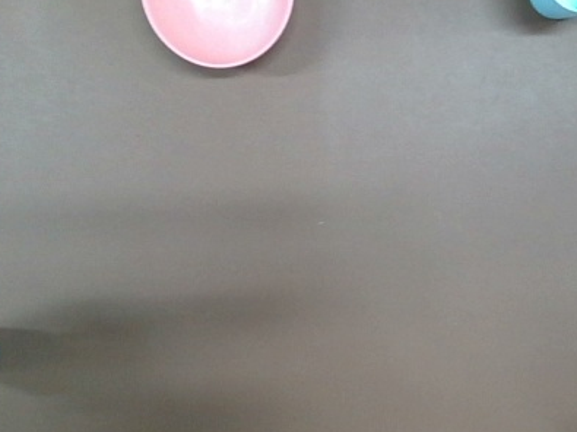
Less than 50 cm between the lens and pixel column 171, row 375?
[1] Yes
[2] No
Answer: 2
Please verify whether the lens is less than 80 cm from pixel column 200, row 301.
[1] No
[2] Yes
Answer: 2
How far away does pixel column 91, row 261 sit from the point where this was shot?
[1] 62 cm
[2] 39 cm
Answer: 1
Distance of pixel column 491, row 367 from the lens?
[1] 36 cm
[2] 58 cm
Answer: 2
the depth at pixel column 111, row 402?
[1] 116 cm
[2] 208 cm
[3] 65 cm
[4] 374 cm
Answer: 3
Need depth of pixel column 320, row 327 from the camera.
[1] 236 cm
[2] 119 cm
[3] 60 cm
[4] 30 cm
Answer: 3
